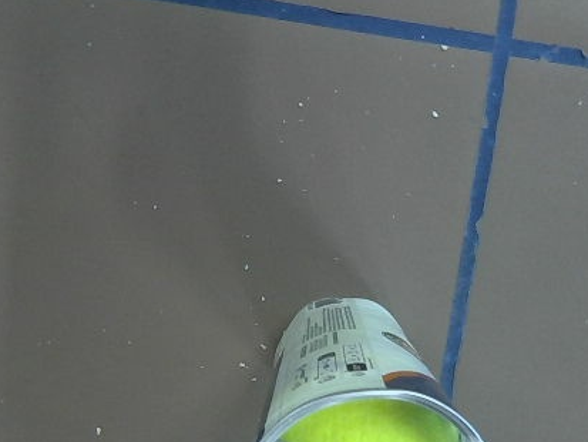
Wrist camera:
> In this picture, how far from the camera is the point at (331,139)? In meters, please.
0.386
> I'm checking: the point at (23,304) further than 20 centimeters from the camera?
Yes.
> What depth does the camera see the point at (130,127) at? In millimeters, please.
390
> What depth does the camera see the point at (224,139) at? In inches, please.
15.3
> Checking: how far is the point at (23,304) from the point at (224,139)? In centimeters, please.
15.0
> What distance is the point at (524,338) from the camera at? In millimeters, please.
386
